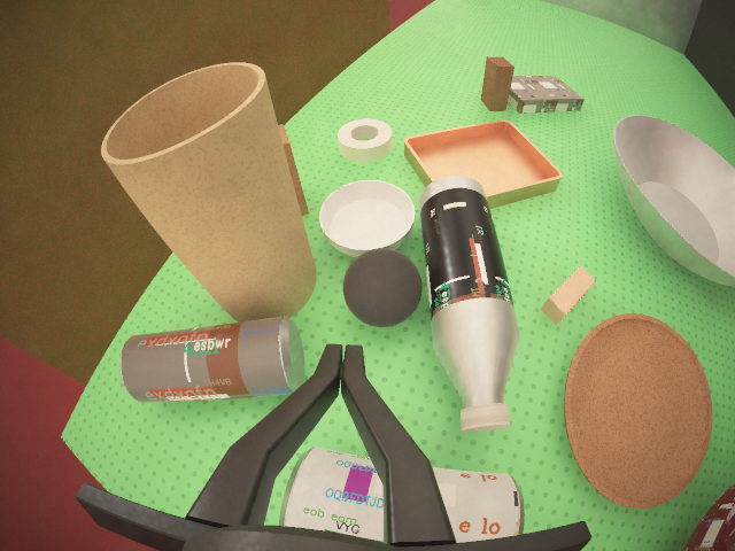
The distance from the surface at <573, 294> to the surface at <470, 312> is 11.0 cm.
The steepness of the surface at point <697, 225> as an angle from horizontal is 0°.
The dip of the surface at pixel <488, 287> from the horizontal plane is 11°.
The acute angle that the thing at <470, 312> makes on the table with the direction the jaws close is 89°.
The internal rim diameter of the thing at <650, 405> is 15.0 cm.
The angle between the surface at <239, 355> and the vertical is 75°.
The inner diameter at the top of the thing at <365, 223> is 7.9 cm.
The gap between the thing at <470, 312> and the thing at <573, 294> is 3.8 cm.
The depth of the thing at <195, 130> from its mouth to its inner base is 16.7 cm.
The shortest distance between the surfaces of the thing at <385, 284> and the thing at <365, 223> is 1.0 cm.
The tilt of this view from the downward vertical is 33°.
